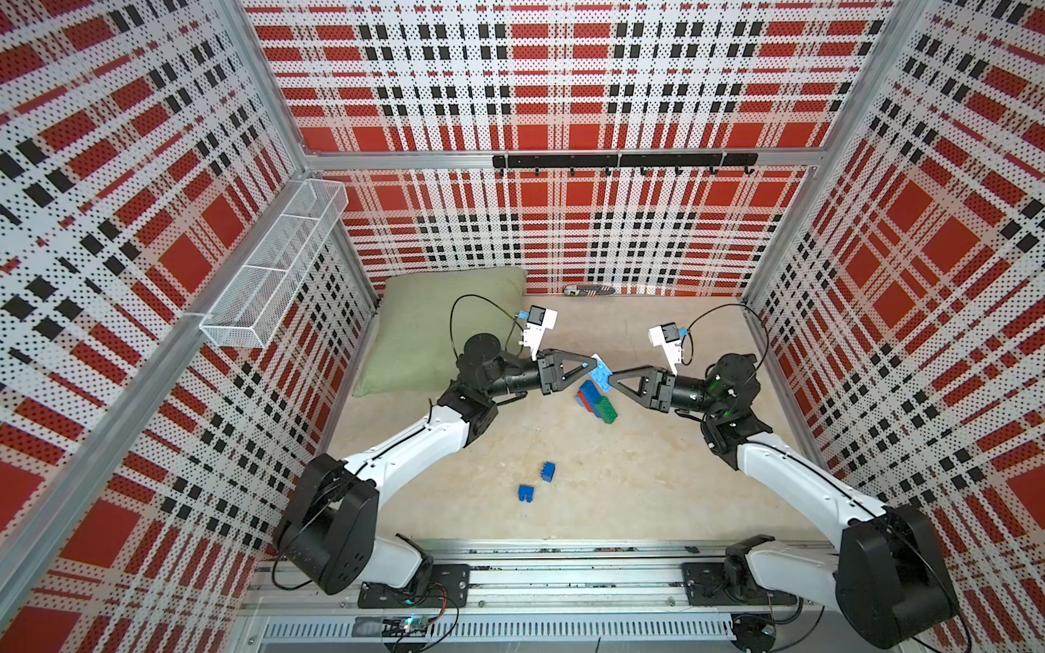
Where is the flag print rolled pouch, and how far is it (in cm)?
(574, 289), 123.0 cm
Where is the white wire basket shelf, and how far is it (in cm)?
(250, 305), 70.6 cm
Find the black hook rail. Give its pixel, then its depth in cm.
(501, 161), 89.6 cm
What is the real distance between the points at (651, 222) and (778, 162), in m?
0.316
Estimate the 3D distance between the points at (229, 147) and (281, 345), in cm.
38.8
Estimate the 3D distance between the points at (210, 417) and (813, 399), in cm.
127.9
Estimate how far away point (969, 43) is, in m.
0.627
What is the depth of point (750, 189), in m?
1.004
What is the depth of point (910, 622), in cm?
40.4
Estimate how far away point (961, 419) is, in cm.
64.2
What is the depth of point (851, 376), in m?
0.876
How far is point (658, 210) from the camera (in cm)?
105.9
